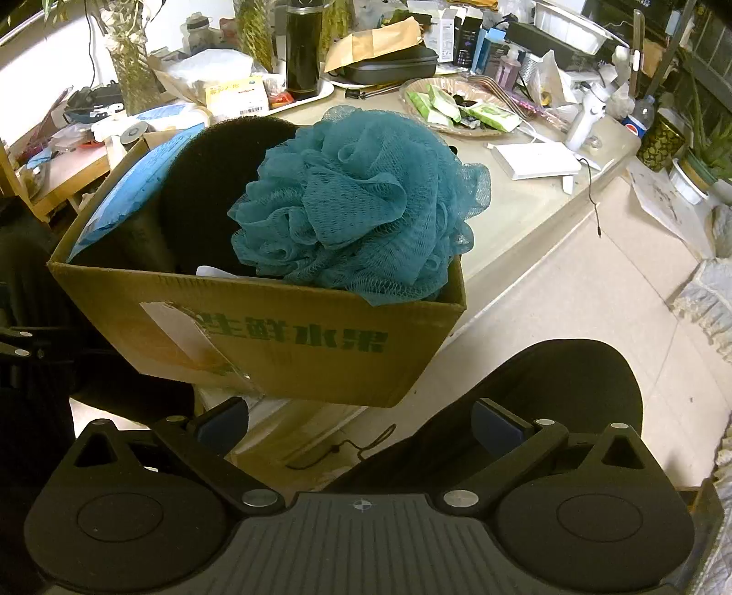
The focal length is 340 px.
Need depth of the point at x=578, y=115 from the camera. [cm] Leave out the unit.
43.5
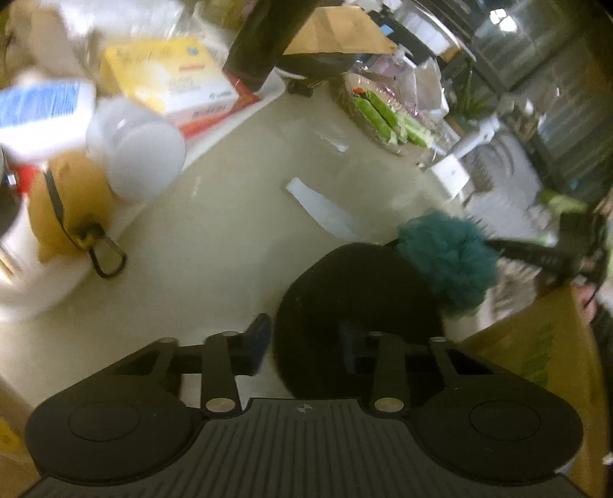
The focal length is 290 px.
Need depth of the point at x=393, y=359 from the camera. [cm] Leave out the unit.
7.7
